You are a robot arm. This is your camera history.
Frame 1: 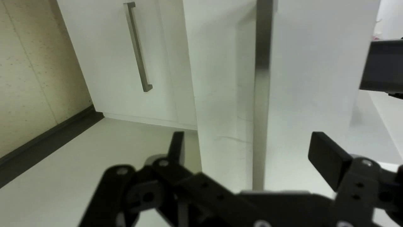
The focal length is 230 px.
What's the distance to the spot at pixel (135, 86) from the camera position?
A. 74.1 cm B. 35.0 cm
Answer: A
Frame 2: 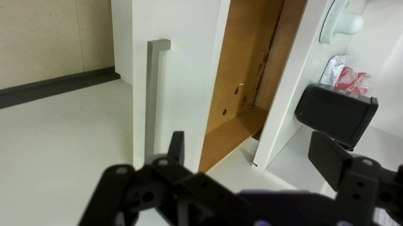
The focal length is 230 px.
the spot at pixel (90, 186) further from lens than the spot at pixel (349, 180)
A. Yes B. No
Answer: A
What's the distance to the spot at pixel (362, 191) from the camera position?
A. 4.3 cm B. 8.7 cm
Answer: B
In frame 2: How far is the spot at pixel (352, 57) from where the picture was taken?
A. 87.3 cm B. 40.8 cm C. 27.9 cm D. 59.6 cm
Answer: A
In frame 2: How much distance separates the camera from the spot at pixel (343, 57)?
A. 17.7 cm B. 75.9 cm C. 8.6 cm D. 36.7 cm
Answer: B
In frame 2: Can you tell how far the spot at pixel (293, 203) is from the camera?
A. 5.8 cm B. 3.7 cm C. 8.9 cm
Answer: C
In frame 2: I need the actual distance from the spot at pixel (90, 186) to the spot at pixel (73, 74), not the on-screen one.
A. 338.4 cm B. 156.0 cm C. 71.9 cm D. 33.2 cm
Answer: C
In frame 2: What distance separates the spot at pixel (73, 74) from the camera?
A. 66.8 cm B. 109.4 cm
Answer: B
